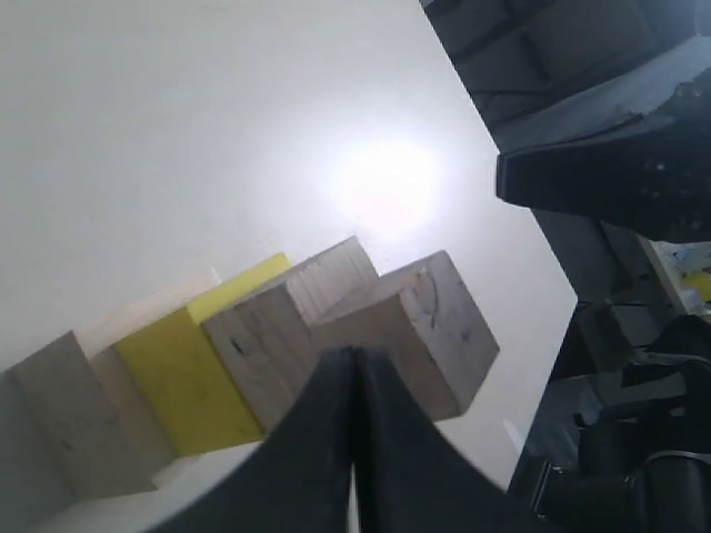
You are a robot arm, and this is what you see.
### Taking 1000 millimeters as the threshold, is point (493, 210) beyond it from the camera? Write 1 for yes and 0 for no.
0

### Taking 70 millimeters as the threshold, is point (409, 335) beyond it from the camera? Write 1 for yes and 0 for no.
1

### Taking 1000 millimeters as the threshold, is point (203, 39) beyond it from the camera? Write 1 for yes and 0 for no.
0

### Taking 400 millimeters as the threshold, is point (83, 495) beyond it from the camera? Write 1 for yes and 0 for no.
0

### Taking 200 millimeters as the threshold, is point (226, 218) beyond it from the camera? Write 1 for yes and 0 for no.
1

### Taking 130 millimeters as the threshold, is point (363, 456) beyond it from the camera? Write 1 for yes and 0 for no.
0

